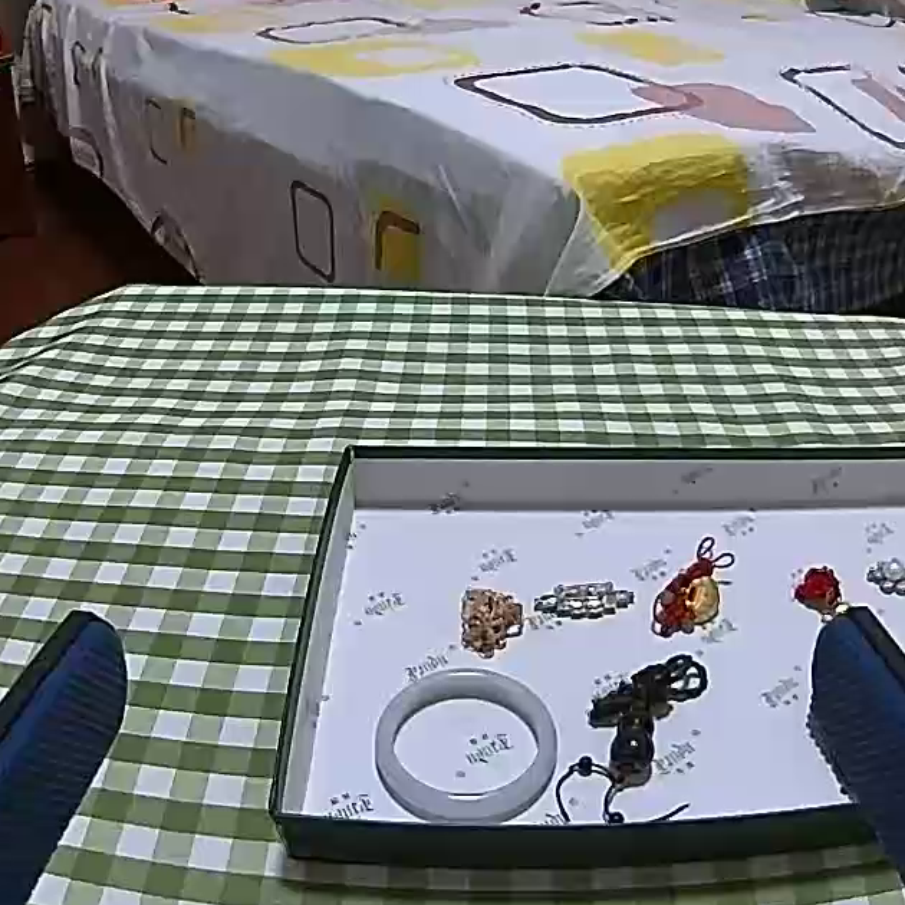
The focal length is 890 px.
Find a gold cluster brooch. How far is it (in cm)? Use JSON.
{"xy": [490, 618], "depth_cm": 37.8}
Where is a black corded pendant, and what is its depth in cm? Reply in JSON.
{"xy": [645, 704], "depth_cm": 32.5}
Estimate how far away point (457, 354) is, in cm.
61.6
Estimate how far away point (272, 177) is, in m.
1.064
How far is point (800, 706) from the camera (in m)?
0.333
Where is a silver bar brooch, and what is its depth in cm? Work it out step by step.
Pixel: (583, 599)
Opposite edges: (535, 601), (632, 601)
Span in pixels = 632 − 535 = 97 px
Physical span ≈ 4.4 cm
Distance = focal length × physical span ÷ span in pixels = 890 × 4.4 ÷ 97 = 40.4 cm
